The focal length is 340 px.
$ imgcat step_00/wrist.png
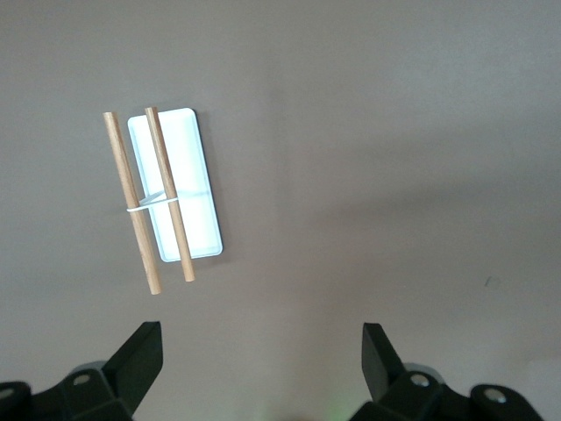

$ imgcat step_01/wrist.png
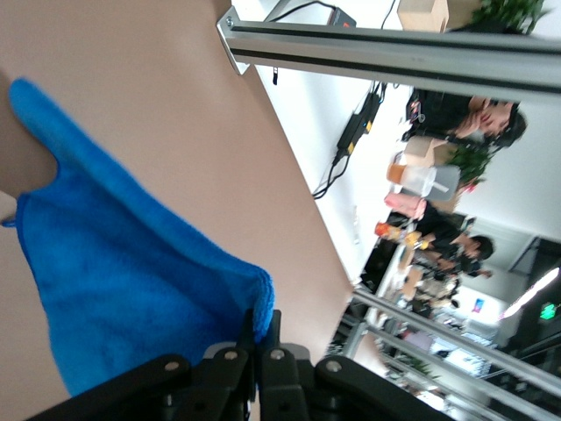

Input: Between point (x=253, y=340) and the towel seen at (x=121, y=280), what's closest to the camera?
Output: Point (x=253, y=340)
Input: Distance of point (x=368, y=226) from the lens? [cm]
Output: About 132.6 centimetres
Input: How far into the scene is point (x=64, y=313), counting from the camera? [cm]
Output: About 19.8 centimetres
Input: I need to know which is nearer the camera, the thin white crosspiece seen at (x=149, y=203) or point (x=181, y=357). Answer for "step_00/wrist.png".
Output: The thin white crosspiece seen at (x=149, y=203)
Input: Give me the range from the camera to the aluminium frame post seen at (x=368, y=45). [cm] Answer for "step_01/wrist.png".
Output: About 33.5 centimetres
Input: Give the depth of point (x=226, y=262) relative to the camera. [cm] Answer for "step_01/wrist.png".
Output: About 17.1 centimetres
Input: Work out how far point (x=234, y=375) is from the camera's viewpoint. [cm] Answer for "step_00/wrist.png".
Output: About 63.8 centimetres
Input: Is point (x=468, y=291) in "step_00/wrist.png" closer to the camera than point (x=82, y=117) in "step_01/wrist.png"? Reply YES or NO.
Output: NO
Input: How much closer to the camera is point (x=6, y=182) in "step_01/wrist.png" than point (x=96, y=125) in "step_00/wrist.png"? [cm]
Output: 24.0 centimetres
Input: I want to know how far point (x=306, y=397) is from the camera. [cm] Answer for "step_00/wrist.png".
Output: About 64.7 centimetres
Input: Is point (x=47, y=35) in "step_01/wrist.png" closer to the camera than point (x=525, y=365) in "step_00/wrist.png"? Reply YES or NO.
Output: YES
